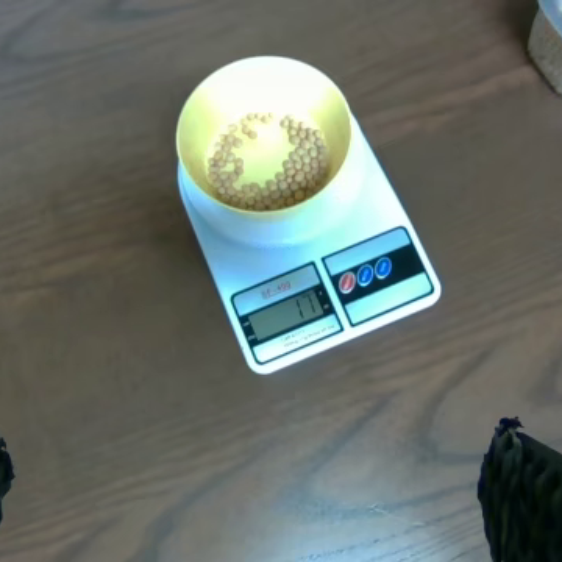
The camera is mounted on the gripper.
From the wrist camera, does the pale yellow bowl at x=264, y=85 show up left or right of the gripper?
Pretty sure it's right.

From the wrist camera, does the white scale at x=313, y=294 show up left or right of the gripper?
Pretty sure it's right.

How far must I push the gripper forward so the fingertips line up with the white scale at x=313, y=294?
25.9 cm along the approach axis.

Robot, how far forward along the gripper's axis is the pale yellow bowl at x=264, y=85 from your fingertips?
Around 32.5 cm to go.

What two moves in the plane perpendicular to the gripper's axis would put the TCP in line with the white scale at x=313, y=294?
It's 4.7 cm to the right and 10.1 cm down in the gripper's frame.

